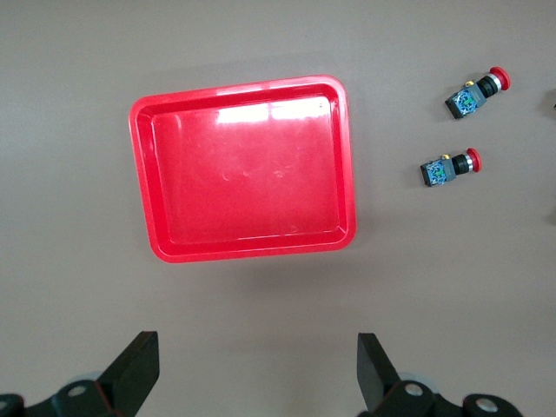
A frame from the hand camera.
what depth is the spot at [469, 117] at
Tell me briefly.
About 51.1cm.

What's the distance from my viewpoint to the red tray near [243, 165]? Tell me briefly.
54.3cm, roughly.

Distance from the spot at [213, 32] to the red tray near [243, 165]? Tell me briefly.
Looks like 20.7cm.

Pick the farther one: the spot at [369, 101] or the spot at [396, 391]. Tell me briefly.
It's the spot at [369, 101].

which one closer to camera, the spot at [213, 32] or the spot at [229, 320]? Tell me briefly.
The spot at [213, 32] is nearer.

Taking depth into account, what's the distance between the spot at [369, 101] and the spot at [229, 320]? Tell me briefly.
~43.5cm

